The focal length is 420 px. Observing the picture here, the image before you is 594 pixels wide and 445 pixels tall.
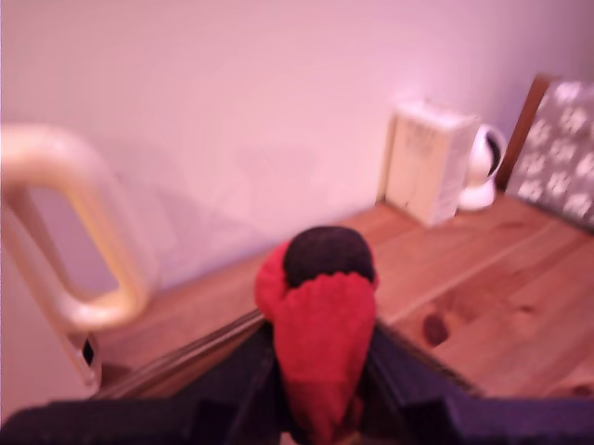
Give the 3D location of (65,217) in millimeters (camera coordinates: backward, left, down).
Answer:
(-372, 207, -8)

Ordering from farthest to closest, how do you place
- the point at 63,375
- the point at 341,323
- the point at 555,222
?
1. the point at 555,222
2. the point at 63,375
3. the point at 341,323

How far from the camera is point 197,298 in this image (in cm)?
48.0

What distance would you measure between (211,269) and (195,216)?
0.273 feet

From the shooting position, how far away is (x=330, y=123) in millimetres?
506

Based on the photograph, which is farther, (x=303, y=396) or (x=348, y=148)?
(x=348, y=148)

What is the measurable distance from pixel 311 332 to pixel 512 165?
0.67 meters

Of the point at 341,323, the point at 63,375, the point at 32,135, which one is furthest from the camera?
the point at 63,375

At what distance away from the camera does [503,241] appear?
0.57m

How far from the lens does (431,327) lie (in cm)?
44.4

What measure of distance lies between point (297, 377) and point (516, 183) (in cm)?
67.0

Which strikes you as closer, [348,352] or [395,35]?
[348,352]

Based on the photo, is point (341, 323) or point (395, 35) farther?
point (395, 35)

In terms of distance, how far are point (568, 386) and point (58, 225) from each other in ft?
1.59

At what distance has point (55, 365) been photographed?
0.983ft

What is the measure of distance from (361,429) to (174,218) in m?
0.39

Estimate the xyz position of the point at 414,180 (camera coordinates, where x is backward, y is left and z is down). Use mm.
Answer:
(-576, -158, -63)

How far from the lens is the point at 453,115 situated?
0.53 metres

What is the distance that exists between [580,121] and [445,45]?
8.46 inches

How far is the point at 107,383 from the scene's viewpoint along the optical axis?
38.6cm

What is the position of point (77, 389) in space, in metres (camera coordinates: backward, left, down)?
(-0.326, 0.172, 0.127)

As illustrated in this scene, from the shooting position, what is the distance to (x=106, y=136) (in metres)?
0.37

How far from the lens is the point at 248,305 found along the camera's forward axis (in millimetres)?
471
